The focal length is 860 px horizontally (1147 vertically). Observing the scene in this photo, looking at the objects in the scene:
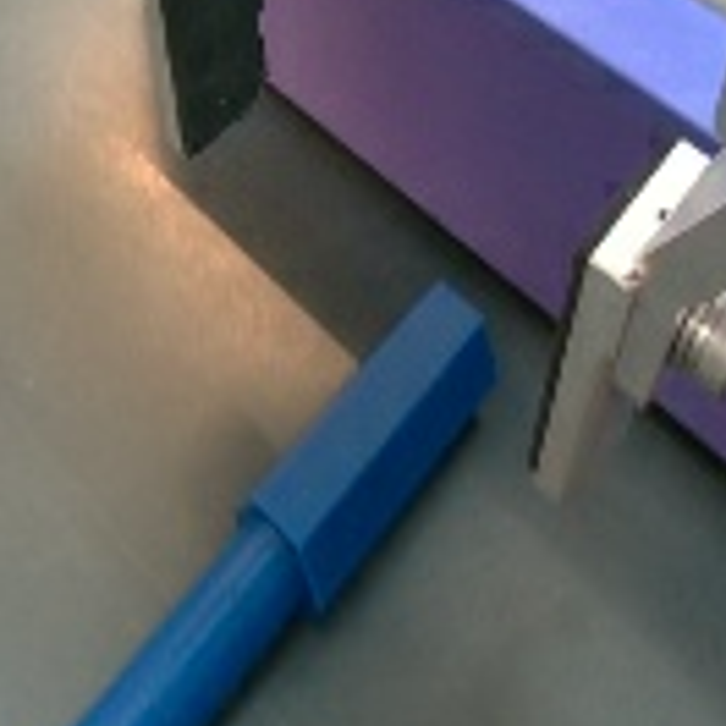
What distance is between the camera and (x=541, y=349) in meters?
0.198

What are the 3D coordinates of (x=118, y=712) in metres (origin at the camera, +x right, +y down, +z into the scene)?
(-0.039, 0.042, 0.132)

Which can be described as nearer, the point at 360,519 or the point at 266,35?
the point at 360,519

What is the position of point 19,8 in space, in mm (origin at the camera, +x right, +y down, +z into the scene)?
(-99, -76, 247)

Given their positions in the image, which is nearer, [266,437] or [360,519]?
[360,519]

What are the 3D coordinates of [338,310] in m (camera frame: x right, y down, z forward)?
(-0.006, -0.009, 0.199)

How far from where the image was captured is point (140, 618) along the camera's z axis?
0.519ft

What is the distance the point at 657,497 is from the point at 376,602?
0.063 metres

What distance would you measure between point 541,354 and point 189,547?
8.6 cm

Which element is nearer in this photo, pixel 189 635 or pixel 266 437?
pixel 189 635

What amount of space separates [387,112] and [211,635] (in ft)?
0.347

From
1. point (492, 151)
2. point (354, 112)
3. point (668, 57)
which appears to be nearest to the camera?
point (668, 57)

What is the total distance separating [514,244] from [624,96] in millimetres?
41

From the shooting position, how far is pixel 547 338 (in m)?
0.199

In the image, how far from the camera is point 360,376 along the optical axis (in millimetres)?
165

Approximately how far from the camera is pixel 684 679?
0.528 feet

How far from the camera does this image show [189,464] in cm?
17.6

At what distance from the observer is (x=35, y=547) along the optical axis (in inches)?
6.44

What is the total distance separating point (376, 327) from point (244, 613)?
7.0 cm

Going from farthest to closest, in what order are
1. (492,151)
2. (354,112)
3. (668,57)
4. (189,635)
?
(354,112)
(492,151)
(668,57)
(189,635)

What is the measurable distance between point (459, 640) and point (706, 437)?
63 millimetres

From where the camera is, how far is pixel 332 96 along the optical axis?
216 mm

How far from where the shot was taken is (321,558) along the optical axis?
0.150 metres
